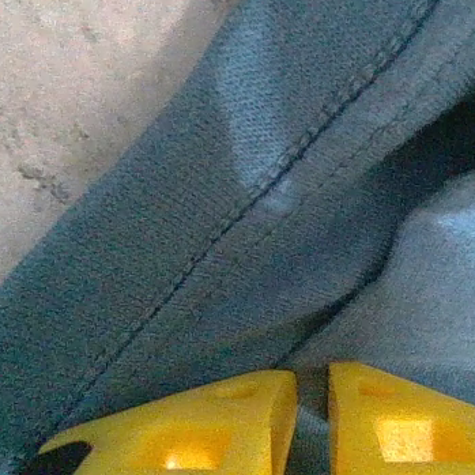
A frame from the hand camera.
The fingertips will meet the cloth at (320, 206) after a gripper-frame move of 3mm right, 38mm up and 4mm back.
